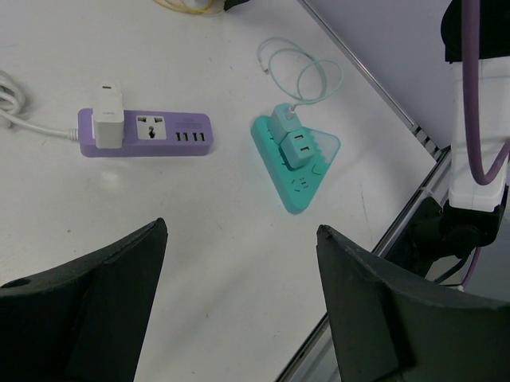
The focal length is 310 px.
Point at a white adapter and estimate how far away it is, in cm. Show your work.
Location: (107, 122)
Opposite edges: (108, 82), (108, 148)
Size in the image = 148 − 82 = 66 px
Real size ≈ 7.1 cm
Distance = focal length × real size ÷ size in the image = 310 × 7.1 ÷ 66 = 33.3 cm
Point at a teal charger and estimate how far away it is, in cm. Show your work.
Location: (284, 122)
Opposite edges: (274, 109), (288, 132)
Size in the image = √((288 − 274)² + (132 − 109)²) = 27 px
Real size ≈ 3.8 cm
Distance = focal length × real size ÷ size in the image = 310 × 3.8 ÷ 27 = 43.6 cm
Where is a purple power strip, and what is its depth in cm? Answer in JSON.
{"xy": [147, 132], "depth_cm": 38.2}
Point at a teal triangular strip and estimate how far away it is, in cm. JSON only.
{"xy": [300, 195], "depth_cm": 43.7}
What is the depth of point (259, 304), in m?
0.39
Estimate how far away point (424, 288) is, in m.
0.07
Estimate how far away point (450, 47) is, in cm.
30.0
